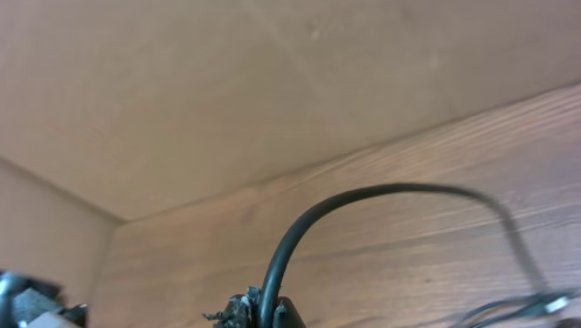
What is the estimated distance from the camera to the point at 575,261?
379mm

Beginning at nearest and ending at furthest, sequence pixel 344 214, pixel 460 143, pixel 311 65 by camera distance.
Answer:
pixel 311 65
pixel 460 143
pixel 344 214

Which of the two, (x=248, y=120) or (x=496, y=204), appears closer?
(x=496, y=204)

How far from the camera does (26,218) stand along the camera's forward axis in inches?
32.60

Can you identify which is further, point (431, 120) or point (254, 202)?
point (254, 202)

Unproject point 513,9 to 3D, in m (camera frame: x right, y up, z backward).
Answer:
(0.228, 0.157, -0.403)

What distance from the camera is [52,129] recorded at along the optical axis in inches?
25.77

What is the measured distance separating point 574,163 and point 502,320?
187 mm

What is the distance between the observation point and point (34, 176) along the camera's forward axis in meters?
0.86

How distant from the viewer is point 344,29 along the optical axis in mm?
439

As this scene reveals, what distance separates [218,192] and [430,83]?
18.33 inches

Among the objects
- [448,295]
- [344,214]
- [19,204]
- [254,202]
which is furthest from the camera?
[19,204]

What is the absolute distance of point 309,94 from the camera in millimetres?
524

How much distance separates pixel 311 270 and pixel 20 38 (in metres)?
0.51

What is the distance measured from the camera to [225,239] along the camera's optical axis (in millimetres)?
707

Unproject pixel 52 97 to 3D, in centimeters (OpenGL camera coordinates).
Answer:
(-38.0, 10.5, -58.4)

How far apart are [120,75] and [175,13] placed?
14.9 centimetres

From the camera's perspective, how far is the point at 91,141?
67.3 centimetres

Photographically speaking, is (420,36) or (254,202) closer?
(420,36)

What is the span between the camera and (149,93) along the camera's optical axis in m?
0.55

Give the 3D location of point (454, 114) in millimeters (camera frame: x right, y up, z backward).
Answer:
(222, 67, -530)

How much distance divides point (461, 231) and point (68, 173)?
0.76m

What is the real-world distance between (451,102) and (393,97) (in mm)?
76
